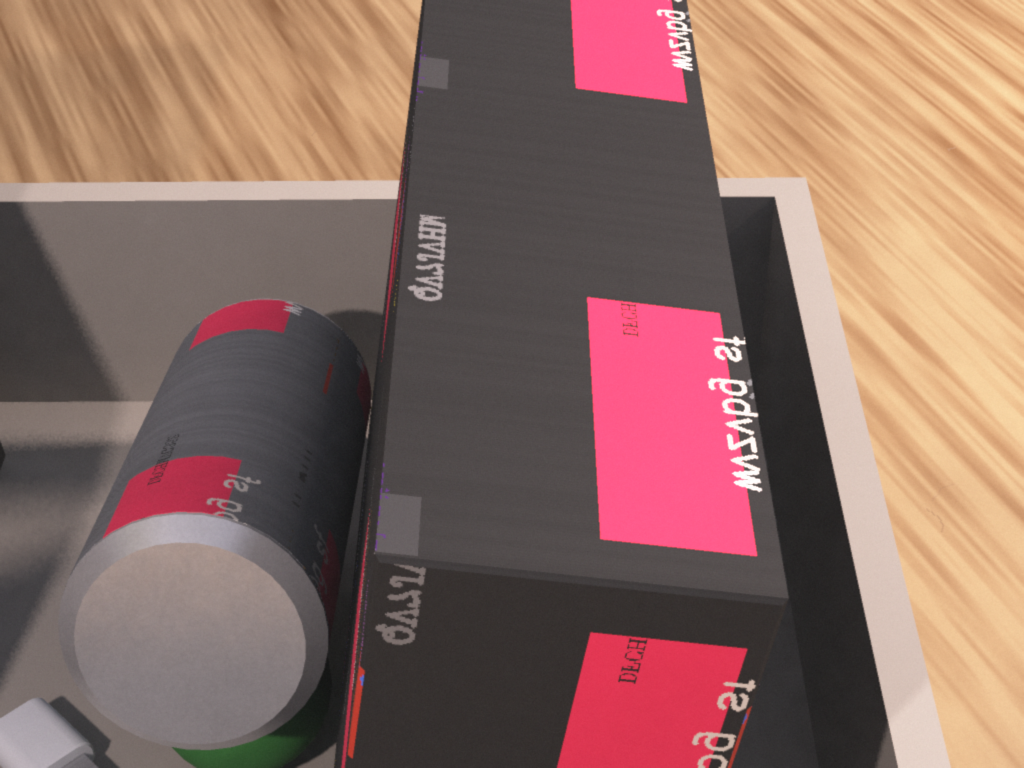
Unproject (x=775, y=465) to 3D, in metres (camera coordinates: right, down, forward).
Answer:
(0.074, 0.023, 0.498)

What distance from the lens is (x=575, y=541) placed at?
0.26 metres

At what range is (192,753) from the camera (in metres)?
0.41

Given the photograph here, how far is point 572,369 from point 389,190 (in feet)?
0.73

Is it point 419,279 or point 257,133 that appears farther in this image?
point 257,133

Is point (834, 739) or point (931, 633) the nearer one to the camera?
point (834, 739)

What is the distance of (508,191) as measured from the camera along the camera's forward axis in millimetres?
327

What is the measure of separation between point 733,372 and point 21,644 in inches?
9.68

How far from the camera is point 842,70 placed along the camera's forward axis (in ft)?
2.33

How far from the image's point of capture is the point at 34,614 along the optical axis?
1.542ft

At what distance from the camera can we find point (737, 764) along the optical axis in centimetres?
42.8

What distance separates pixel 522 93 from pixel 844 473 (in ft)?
0.38

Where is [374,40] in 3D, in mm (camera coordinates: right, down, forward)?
(-57, -142, 734)

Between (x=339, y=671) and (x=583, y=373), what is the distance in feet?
0.63

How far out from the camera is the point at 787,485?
47.5 cm

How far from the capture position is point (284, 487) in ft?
1.19

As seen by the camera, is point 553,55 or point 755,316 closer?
point 553,55
